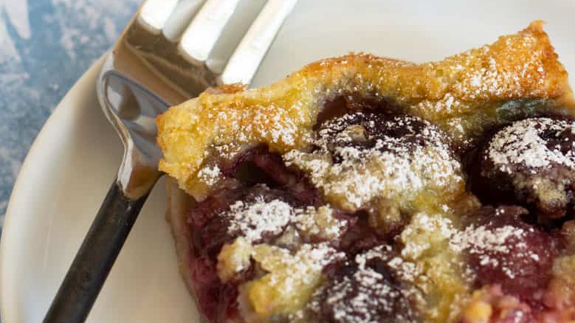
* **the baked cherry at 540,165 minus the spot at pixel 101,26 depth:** -2.1 inches
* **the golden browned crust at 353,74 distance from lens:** 10.9 inches
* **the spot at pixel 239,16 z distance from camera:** 11.7 inches
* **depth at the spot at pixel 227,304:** 10.0 inches
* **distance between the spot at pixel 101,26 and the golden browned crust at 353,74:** 2.4 inches
